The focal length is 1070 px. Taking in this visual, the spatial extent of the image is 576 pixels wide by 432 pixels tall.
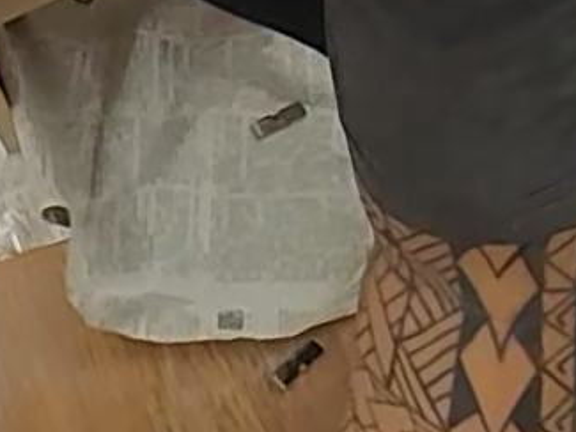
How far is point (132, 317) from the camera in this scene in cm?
77.2

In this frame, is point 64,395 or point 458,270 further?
point 64,395

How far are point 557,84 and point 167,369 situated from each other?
0.548m

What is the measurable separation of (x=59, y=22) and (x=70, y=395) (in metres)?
0.317

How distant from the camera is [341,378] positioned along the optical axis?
2.516ft

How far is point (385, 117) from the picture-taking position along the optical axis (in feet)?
0.983

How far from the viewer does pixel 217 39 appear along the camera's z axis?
2.880 ft

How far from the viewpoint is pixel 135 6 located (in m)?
0.906

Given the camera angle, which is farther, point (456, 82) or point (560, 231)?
point (560, 231)

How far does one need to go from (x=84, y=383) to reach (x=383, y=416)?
423mm

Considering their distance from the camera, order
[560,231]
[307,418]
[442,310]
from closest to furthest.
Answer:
[560,231], [442,310], [307,418]

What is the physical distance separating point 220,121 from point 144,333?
0.619 feet

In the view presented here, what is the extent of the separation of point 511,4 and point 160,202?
0.579 meters

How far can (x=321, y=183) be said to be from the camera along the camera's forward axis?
840 mm

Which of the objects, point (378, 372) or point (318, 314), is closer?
point (378, 372)

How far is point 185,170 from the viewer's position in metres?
0.828

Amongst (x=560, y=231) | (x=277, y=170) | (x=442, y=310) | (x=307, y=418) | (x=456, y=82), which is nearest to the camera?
(x=456, y=82)

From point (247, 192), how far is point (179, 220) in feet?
0.189

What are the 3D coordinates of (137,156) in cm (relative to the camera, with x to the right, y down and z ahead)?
(-11.9, -4.7, 83.9)

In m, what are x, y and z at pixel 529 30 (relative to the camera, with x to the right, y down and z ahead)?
(0.059, -0.045, 0.260)

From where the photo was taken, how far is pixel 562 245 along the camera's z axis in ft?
1.090

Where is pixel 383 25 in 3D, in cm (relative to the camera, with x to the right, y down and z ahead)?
(2.5, -4.9, 27.2)

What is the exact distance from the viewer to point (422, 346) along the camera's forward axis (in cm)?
38.0
